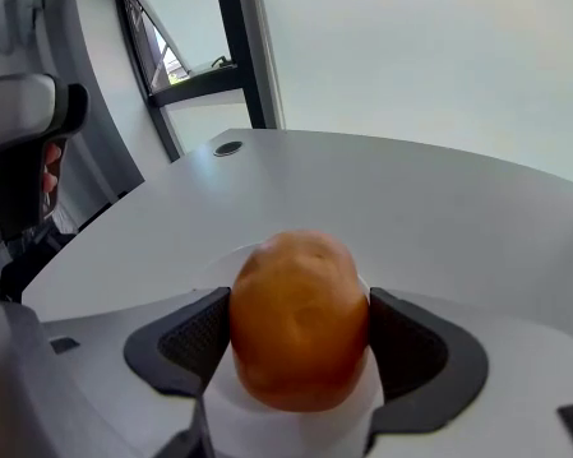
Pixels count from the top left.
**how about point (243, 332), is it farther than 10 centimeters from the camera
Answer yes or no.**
no

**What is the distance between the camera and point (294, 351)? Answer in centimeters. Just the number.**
7.4

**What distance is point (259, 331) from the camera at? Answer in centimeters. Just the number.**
7.8

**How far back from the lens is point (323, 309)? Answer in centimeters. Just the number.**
7.5

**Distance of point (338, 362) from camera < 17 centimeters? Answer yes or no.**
yes

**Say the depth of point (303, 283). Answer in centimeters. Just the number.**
7.7

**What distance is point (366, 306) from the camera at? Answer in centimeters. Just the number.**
9.0

